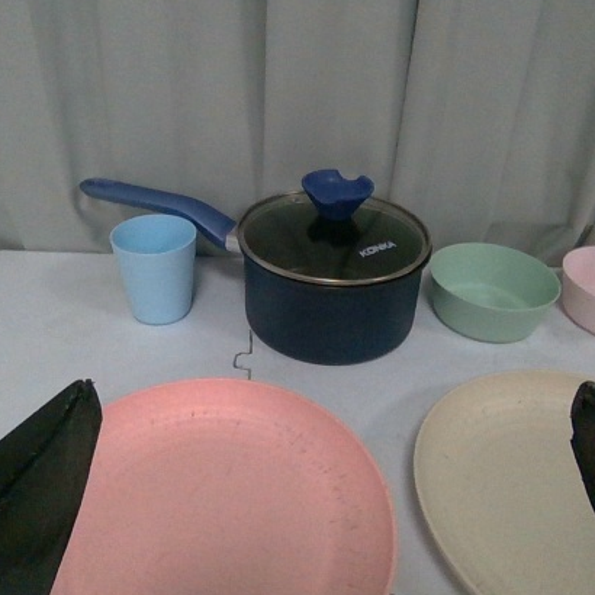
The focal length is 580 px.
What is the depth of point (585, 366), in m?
0.512
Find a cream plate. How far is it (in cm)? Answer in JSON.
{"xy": [508, 513], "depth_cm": 37.3}
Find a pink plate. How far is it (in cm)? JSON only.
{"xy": [234, 494], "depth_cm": 38.6}
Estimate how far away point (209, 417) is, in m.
0.437
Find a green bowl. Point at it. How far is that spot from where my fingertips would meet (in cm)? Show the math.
Where the fingertips would meet: at (321, 386), depth ≈ 10.2 cm
Green bowl: at (492, 292), depth ≈ 60.3 cm
Ahead = object depth - fingertip depth = 60.3 - 10.2 = 50.1 cm
Right of the fingertips ≈ 22.3 cm
Down from the fingertips ≈ 0.8 cm
Distance = sqrt(ahead^2 + right^2 + down^2) = sqrt(50.1^2 + 22.3^2 + 0.8^2) = 54.8 cm
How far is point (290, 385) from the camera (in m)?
0.485
